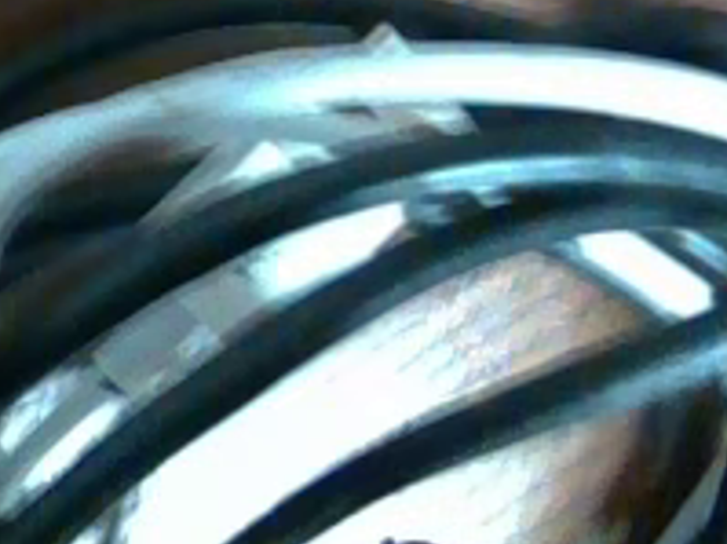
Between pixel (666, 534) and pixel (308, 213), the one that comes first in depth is pixel (308, 213).
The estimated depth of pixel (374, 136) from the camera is 88 millimetres.
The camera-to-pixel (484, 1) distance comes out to 119 millimetres.
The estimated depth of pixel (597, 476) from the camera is 145 millimetres.
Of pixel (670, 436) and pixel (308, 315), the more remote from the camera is pixel (670, 436).
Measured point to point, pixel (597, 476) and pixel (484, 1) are 57 millimetres apart.
